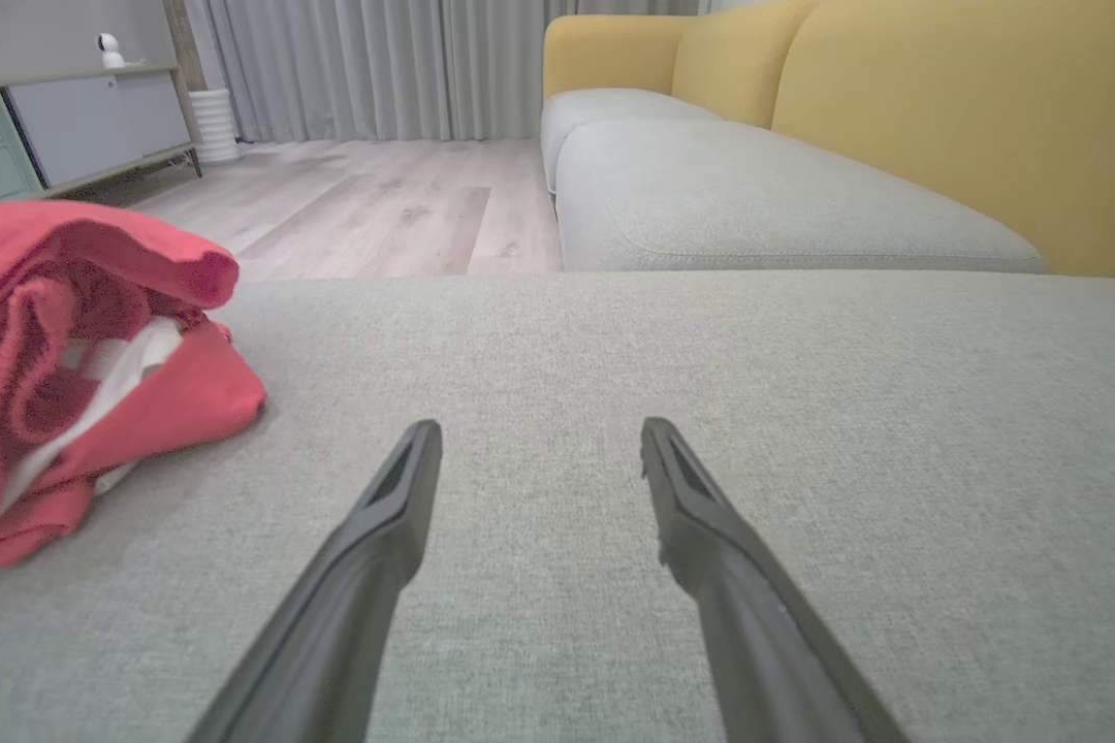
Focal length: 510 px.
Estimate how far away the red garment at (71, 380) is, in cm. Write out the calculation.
Physical size ≈ 12.6 cm
Edges: (71, 202), (71, 531)
Size in the image = 531 − 202 = 329 px
Distance from the camera = focal length × physical size / size in the image = 510 × 12.6 / 329 = 19.5 cm
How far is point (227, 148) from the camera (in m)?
2.702
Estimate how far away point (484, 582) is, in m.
0.171
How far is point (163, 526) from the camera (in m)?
0.193
